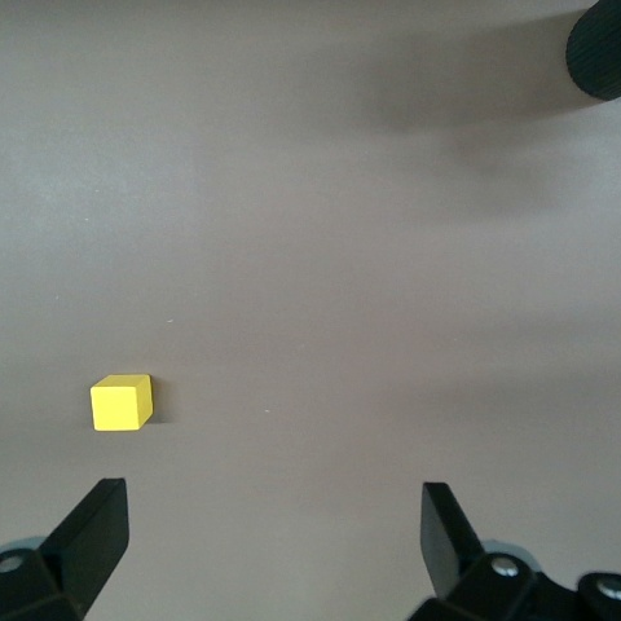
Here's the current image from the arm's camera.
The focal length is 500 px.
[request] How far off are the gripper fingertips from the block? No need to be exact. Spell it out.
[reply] Forty-one centimetres
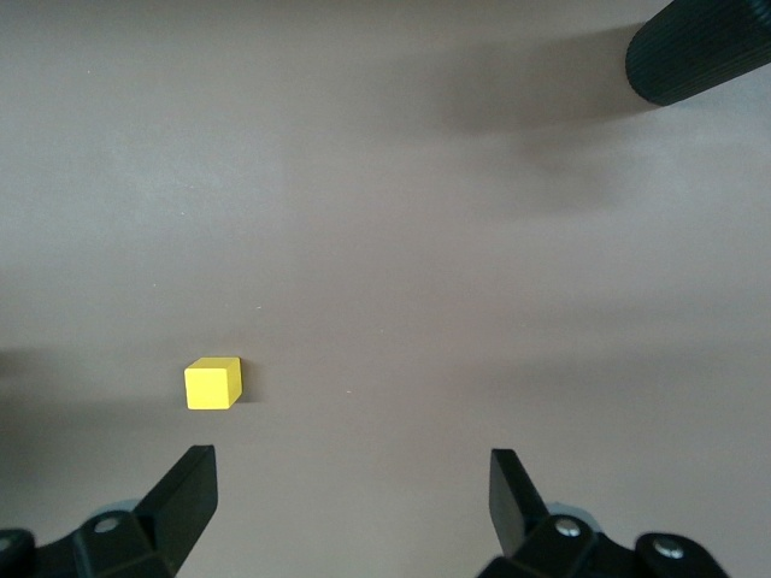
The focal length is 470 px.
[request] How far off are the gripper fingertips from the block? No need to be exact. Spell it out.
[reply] Forty-one centimetres
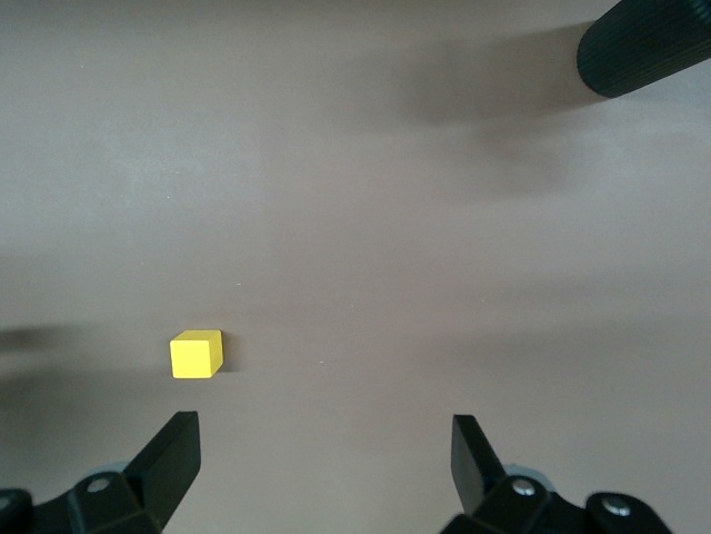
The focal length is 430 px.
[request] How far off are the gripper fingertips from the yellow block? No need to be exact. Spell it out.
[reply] Forty-one centimetres
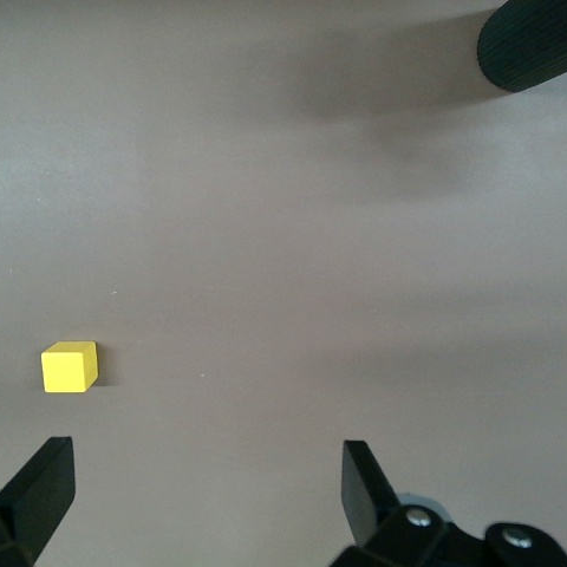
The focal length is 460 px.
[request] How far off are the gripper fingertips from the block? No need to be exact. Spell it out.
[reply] Forty-one centimetres
